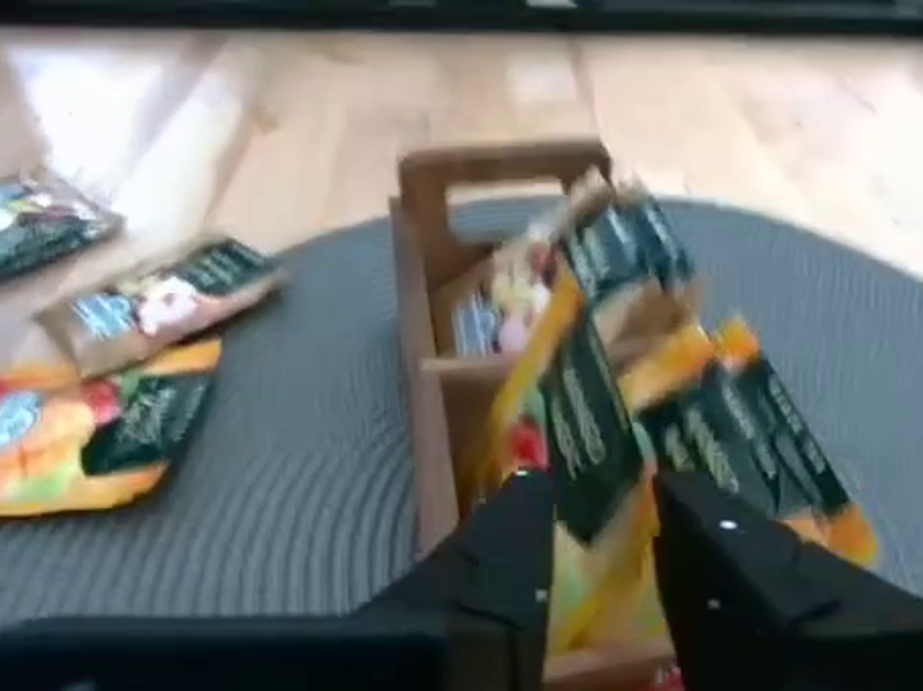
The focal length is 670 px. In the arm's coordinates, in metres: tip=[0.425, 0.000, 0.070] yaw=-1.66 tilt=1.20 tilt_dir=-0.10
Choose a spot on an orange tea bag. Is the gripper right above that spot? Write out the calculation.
Orange tea bag: at (584, 440)
Going straight down, the gripper lands at: (595, 534)
Error right in the image ~ -0.001 m
Error up in the image ~ 0.020 m
Image right, in the arm's axes = (cos(yaw), sin(yaw)) = (cos(-1.66), sin(-1.66)) = (-0.089, -0.996)
Image up, in the arm's axes = (-sin(yaw), cos(yaw)) = (0.996, -0.089)
Move = error right * image right + error up * image up = -0.001 * (-0.089, -0.996) + 0.020 * (0.996, -0.089) = (0.020, -0.001) m
Goal = tip + move = (0.425, 0.000) + (0.020, -0.001) = (0.445, -0.001) m
Length of the move = sqrt(0.020**2 + (-0.001)**2) = 0.02002 m
Lined up (within 0.02 m)? 0.02002 >= 0.02, so no
